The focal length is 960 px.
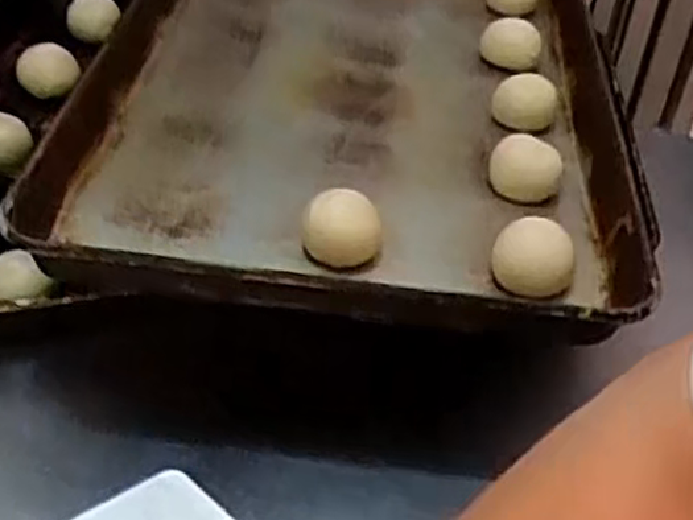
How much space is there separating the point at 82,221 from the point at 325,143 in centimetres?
22.6

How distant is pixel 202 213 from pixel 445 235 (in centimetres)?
17.2

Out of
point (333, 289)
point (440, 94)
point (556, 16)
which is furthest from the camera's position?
point (556, 16)

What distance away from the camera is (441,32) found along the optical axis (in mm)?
956

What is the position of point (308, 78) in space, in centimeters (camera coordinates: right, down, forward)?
(-3.5, -16.4, 86.5)

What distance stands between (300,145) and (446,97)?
151 millimetres

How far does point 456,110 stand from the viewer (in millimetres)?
833

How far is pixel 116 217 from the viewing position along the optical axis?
0.666 metres

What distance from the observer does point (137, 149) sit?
2.445ft

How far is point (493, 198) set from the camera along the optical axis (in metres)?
0.704

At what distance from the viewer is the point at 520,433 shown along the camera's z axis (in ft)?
2.271

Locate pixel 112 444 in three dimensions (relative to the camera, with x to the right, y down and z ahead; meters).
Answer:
(-0.153, 0.121, 0.630)

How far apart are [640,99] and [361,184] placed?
161.1 cm

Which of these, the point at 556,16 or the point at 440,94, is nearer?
the point at 440,94

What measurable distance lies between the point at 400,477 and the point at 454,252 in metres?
0.154

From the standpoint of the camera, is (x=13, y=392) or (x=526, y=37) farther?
(x=526, y=37)

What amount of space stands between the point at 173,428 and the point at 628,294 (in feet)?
1.073

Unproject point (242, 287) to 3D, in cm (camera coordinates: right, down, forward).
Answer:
(-6.2, 1.6, 57.3)

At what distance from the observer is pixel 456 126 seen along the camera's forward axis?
0.803 m

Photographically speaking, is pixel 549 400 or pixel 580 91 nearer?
pixel 549 400

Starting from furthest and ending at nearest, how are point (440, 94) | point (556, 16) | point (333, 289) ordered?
point (556, 16) → point (440, 94) → point (333, 289)

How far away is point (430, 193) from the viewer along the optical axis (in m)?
0.704

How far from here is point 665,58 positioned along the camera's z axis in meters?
2.102
